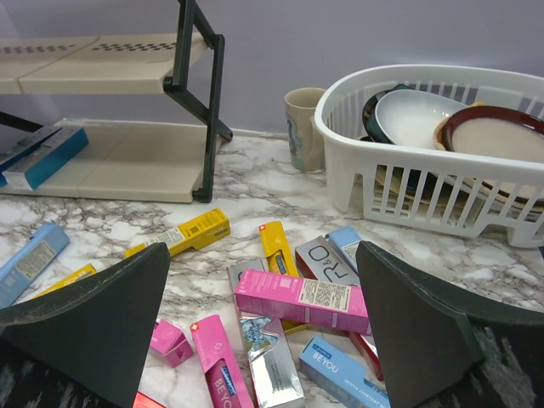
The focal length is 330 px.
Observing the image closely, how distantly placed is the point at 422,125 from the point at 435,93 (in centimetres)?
13.1

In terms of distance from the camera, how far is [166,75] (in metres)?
0.48

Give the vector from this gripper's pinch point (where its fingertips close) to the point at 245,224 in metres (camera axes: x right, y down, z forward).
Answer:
(-0.043, 0.012, 0.420)

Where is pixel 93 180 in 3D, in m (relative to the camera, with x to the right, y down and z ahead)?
(-0.352, -0.049, 0.647)

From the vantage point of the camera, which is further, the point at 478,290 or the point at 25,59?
the point at 25,59

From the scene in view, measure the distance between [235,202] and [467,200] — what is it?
14.64 inches

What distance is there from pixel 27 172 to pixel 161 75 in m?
0.35

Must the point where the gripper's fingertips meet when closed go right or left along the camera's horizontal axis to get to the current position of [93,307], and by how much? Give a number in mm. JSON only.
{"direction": "left", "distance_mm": 42}

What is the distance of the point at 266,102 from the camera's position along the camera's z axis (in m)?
0.77

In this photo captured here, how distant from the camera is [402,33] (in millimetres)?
619

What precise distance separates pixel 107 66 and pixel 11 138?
0.44 metres

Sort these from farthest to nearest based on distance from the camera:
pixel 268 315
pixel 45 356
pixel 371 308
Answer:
1. pixel 268 315
2. pixel 371 308
3. pixel 45 356

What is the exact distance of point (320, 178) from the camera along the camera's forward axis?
656 mm

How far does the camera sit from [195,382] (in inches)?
14.91

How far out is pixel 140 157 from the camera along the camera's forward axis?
0.70 meters

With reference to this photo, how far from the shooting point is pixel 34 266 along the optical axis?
0.50 m

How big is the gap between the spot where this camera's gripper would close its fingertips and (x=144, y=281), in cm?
5.0

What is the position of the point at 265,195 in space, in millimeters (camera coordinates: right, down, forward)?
(-16, -19, 624)

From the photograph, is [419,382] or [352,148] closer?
[419,382]

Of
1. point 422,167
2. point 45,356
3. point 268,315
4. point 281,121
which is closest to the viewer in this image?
point 45,356

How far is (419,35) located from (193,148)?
0.49 metres

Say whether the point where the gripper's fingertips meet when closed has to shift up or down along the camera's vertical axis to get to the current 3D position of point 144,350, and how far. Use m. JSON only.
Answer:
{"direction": "down", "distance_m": 0.034}

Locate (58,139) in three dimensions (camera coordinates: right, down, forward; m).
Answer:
(-0.460, -0.141, 0.703)

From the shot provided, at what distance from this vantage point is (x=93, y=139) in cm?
77.8

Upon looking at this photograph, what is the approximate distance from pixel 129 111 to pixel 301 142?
0.51 metres

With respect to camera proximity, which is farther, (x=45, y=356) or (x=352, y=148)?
(x=352, y=148)

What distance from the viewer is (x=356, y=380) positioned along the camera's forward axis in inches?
13.17
